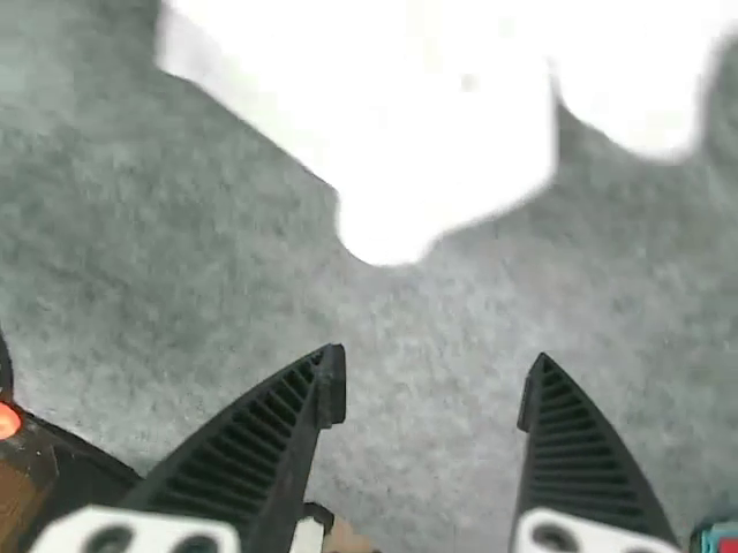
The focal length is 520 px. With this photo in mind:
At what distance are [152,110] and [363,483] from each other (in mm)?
183

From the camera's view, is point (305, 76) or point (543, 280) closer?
point (305, 76)

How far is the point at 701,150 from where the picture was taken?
0.520 feet

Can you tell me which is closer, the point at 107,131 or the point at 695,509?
the point at 107,131

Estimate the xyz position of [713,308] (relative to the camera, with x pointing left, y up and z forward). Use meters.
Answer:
(-0.120, -0.011, 0.188)

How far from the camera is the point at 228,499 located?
0.083 m

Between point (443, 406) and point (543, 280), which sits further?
point (443, 406)

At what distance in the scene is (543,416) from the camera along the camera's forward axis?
104 mm

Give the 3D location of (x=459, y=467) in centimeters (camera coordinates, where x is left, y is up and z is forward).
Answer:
(-3.6, -8.7, 23.7)

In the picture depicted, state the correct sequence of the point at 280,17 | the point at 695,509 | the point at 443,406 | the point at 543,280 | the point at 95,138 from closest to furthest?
the point at 280,17, the point at 95,138, the point at 543,280, the point at 443,406, the point at 695,509

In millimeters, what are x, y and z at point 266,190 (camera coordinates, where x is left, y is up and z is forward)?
(37, 29, 171)

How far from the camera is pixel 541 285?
0.185m

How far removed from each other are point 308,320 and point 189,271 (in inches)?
1.83

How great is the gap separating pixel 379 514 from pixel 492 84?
20.6 cm

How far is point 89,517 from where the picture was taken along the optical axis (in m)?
0.072

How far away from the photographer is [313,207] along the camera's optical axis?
17.3cm

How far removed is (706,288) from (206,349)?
18.7 cm

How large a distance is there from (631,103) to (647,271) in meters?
0.060

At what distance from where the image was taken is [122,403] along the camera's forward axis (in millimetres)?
223

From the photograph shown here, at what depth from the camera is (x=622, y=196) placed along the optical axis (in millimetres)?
167

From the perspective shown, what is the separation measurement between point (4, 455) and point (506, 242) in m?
0.246

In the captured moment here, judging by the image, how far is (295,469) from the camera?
0.329 ft

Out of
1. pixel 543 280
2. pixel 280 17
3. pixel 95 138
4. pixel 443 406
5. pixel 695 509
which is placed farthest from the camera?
pixel 695 509
